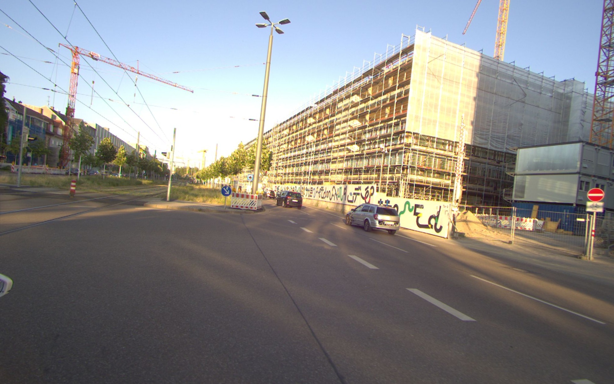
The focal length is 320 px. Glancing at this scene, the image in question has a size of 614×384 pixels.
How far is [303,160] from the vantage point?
69.5 metres

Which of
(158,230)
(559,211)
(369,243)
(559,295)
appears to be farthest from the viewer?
(559,211)

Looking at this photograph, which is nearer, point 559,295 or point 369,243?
point 559,295

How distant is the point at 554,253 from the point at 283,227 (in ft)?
44.6

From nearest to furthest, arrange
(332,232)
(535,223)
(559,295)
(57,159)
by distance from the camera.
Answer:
(559,295)
(332,232)
(535,223)
(57,159)

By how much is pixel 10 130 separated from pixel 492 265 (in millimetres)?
71678

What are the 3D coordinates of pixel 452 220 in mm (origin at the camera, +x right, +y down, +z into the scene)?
(8545, 1098, 18650)

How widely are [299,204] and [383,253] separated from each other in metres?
19.9

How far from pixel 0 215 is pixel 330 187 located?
32.4 metres

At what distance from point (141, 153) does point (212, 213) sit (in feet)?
200

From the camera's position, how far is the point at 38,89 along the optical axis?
18.3 meters

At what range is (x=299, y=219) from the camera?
19.1m

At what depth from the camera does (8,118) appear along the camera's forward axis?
173ft

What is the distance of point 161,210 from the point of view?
14.2 meters

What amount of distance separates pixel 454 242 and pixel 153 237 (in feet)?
49.8

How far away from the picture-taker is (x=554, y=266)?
1247 cm

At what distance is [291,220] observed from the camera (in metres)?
17.9

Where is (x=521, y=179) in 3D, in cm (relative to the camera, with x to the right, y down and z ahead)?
(2313, -222, 3425)

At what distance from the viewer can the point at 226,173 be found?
4468cm

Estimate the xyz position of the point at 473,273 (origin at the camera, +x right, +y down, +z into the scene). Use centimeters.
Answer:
(455, 194, 868)

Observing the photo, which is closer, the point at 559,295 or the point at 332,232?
the point at 559,295

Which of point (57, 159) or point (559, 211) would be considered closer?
point (559, 211)

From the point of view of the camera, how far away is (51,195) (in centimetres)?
1587
